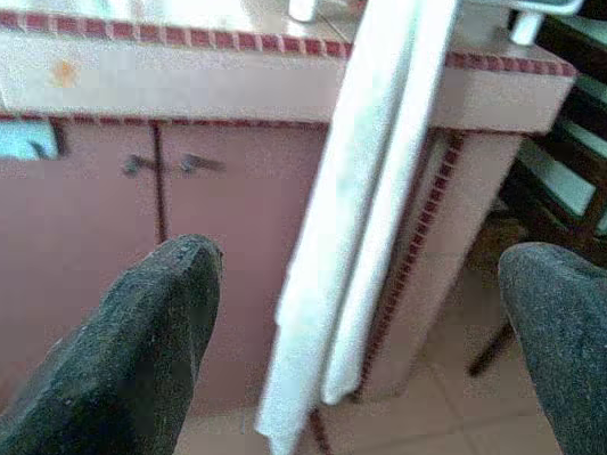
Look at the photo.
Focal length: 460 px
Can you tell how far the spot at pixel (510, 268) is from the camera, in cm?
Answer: 9.9 cm.
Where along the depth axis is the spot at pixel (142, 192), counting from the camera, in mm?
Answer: Looks like 487 mm.
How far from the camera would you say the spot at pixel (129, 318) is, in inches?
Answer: The spot at pixel (129, 318) sits about 2.6 in away.
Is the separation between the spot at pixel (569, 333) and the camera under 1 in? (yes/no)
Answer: No.
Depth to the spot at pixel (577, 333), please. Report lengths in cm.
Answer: Maybe 7.2 cm.
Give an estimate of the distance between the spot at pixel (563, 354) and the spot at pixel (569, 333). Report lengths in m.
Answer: Approximately 0.005 m.
